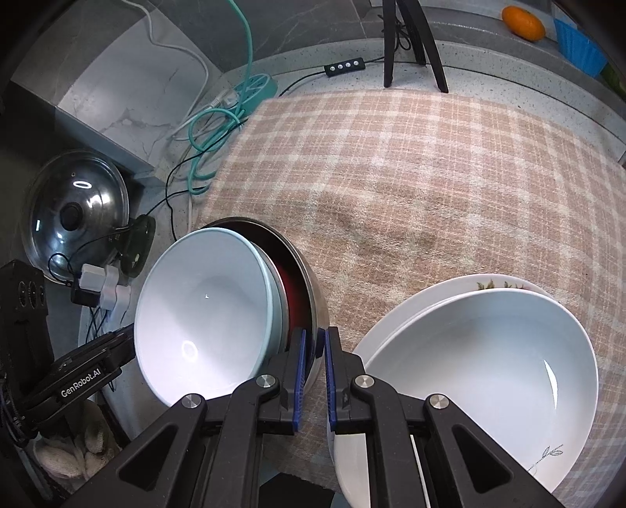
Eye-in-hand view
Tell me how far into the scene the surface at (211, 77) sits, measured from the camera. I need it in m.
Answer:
The surface at (211, 77) sits about 0.388 metres away.
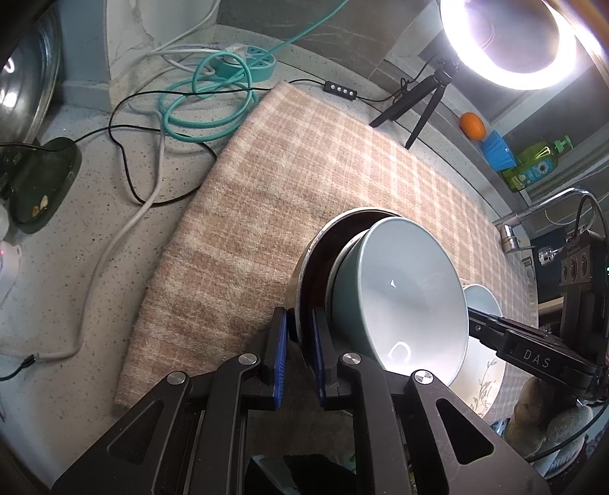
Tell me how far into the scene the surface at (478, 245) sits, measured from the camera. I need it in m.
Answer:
The surface at (478, 245) sits about 0.352 metres away.
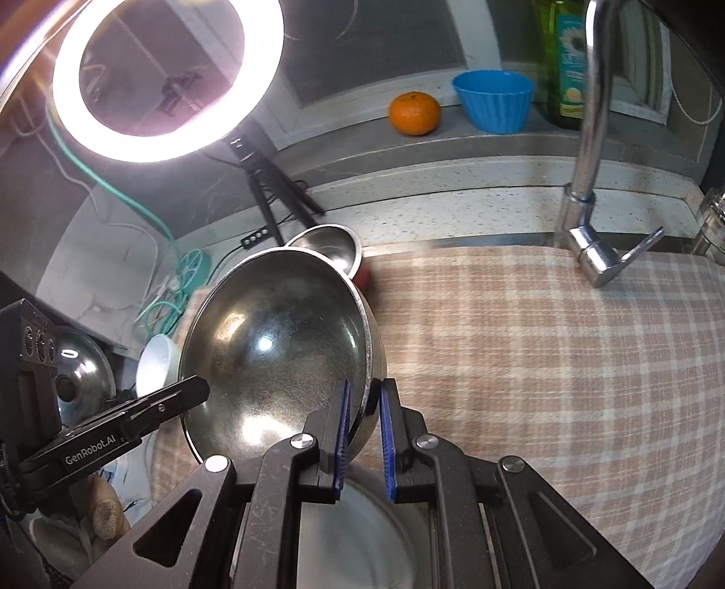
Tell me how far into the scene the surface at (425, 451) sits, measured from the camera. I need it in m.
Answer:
The surface at (425, 451) sits about 0.075 metres away.
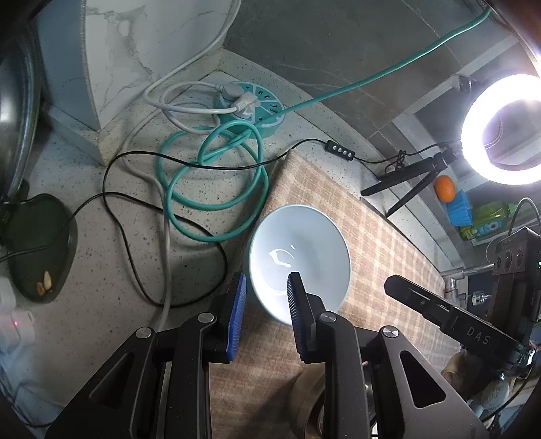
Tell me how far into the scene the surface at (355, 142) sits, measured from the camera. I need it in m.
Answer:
The surface at (355, 142) sits about 0.383 metres away.
